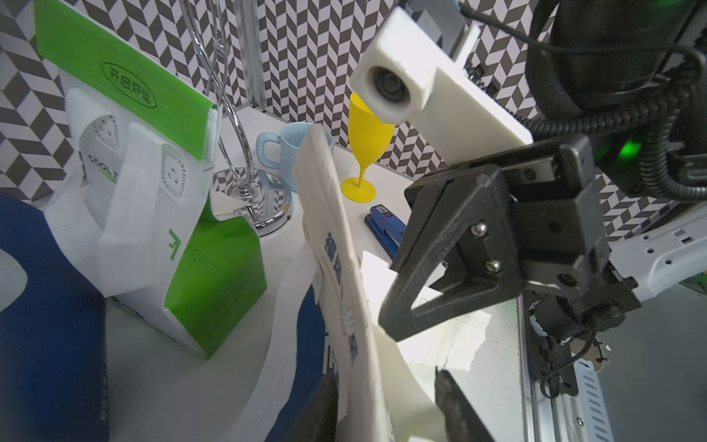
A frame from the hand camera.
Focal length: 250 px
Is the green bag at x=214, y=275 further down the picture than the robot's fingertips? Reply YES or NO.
NO

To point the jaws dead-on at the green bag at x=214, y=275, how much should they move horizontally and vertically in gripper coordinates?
15.0 centimeters left; 4.5 centimeters down

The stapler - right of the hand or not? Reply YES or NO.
YES

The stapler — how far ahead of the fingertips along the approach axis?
33.6 centimeters

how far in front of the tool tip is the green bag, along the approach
12.7 centimeters

